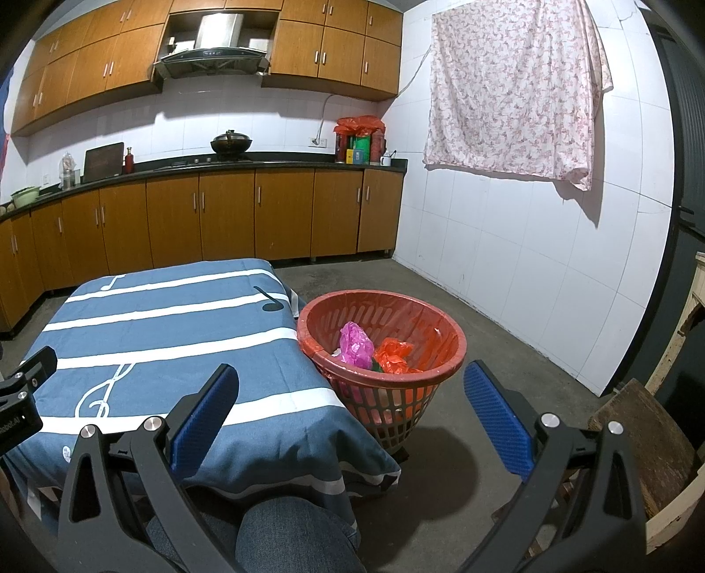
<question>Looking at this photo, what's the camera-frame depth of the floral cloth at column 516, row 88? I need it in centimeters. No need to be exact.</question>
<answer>approx. 97 cm</answer>
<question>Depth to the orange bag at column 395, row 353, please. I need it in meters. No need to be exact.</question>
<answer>approx. 0.47 m</answer>
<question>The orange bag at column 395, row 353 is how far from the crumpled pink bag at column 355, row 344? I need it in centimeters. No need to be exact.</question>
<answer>approx. 10 cm</answer>
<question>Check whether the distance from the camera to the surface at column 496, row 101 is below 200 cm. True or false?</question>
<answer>true</answer>
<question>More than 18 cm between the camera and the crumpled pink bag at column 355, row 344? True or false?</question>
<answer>true</answer>
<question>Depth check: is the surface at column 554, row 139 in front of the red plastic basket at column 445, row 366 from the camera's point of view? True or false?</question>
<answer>false</answer>
